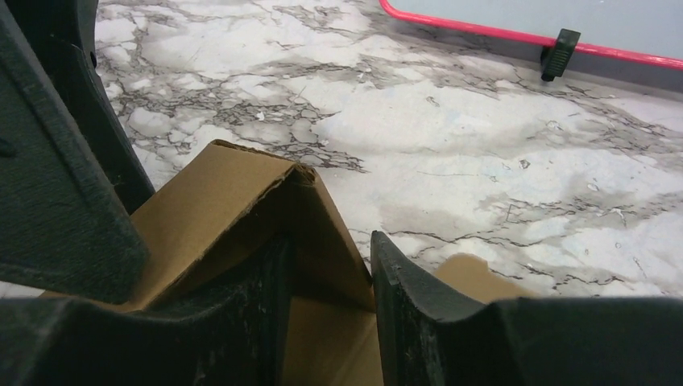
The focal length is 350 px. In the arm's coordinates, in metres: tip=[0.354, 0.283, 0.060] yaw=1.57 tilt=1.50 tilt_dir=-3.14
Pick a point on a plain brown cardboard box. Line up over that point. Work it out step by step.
Plain brown cardboard box: at (242, 196)
Where the gripper would land: (331, 239)
Error right in the image: about -0.022 m
Error up in the image: about -0.013 m (as if seen from straight overhead; perspective puts the point's pixel above the landing spot)
Image right, in the arm's axes = (cos(yaw), sin(yaw)) = (cos(1.57), sin(1.57)) = (0.001, 1.000)
Image up, in the arm's axes = (-sin(yaw), cos(yaw)) = (-1.000, 0.001)
Move = error right * image right + error up * image up = -0.022 * (0.001, 1.000) + (-0.013) * (-1.000, 0.001) = (0.013, -0.022) m
New position = tip + move = (0.354, 0.283) + (0.013, -0.022) = (0.367, 0.261) m
Length of the move = sqrt(0.013^2 + (-0.022)^2) = 0.026 m
Lined up already (within 0.02 m)? 0.026 >= 0.02, so no
